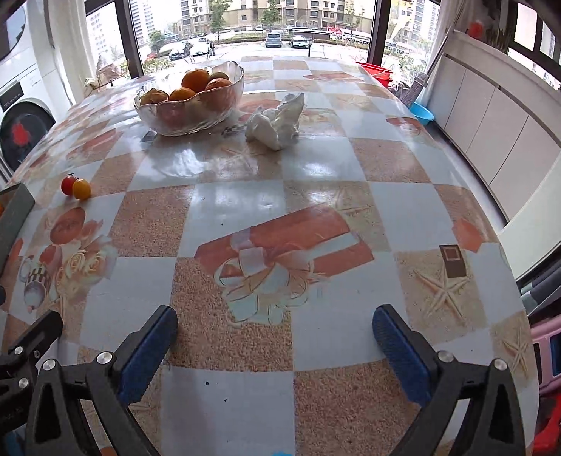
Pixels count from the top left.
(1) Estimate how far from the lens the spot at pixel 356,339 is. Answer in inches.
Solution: 4.1
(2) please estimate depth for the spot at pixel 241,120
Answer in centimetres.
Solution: 22.6
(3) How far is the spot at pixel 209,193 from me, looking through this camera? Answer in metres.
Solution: 0.160
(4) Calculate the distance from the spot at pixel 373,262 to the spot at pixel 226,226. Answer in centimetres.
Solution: 9.2
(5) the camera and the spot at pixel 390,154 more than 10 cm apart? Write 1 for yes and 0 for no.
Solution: 1
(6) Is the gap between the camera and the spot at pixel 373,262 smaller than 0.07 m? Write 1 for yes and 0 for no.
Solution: 0
